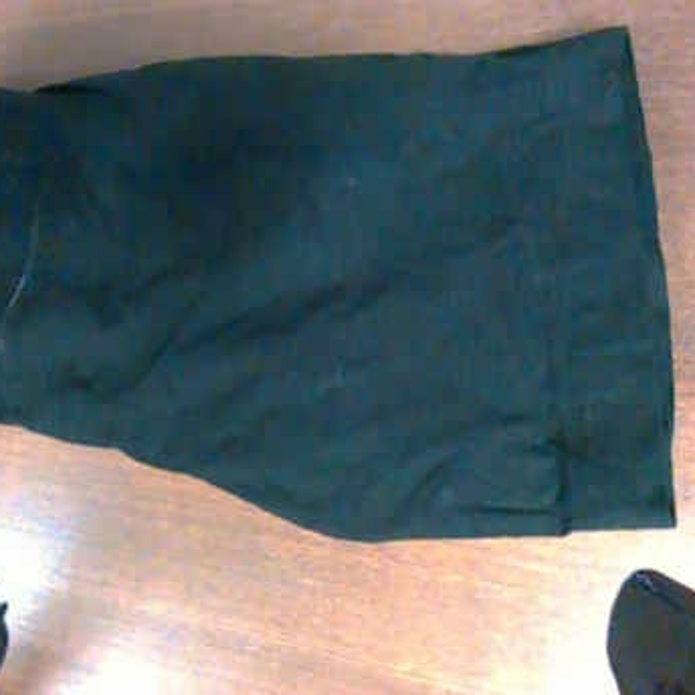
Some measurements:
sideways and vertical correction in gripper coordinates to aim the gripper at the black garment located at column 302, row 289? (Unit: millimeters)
left 6 millimeters, then down 67 millimeters
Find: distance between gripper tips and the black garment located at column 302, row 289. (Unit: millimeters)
352 millimeters
